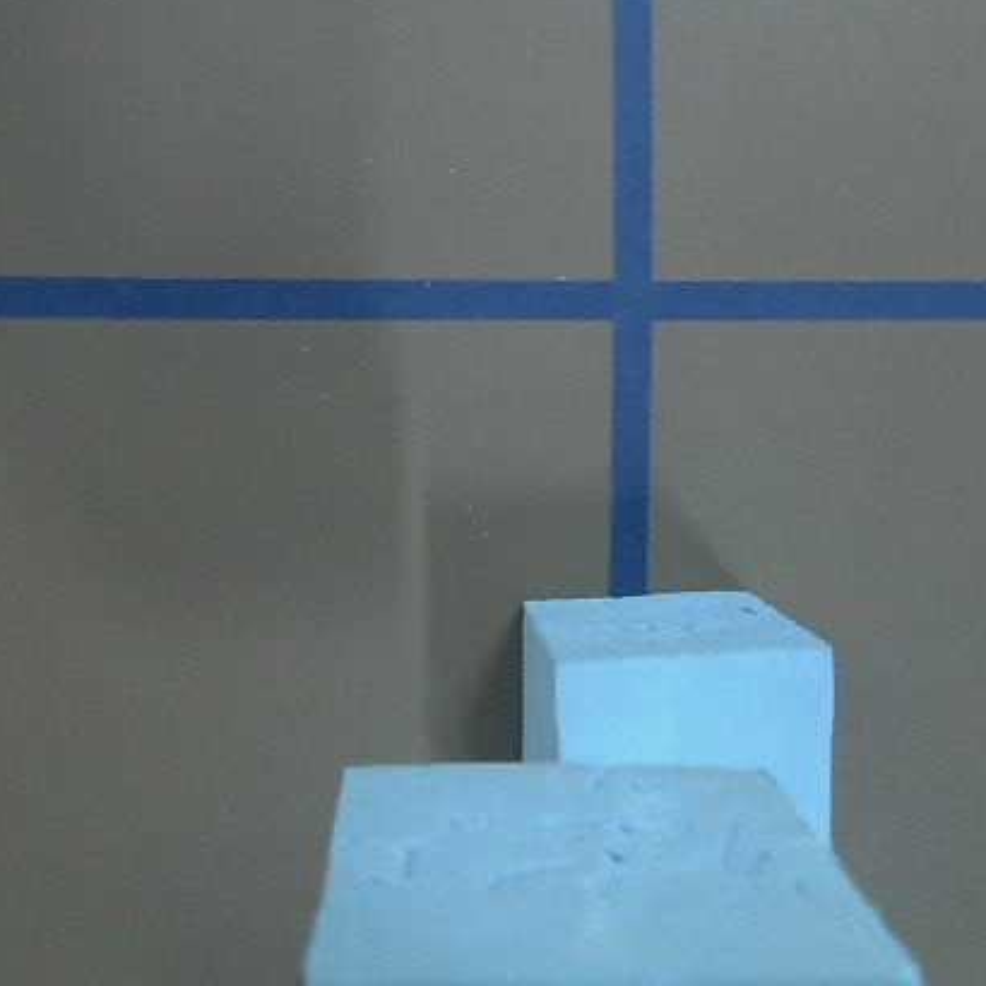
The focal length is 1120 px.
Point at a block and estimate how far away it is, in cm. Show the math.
Pixel: (474, 876)
Endpoints: (328, 875), (845, 875)
Span in the image = 845 − 328 = 517 px
Physical span ≈ 6.4 cm
Distance = focal length × physical span / span in the image = 1120 × 6.4 / 517 = 13.9 cm
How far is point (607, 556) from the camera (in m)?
0.282
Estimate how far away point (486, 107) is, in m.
0.274
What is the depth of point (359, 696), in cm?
27.9
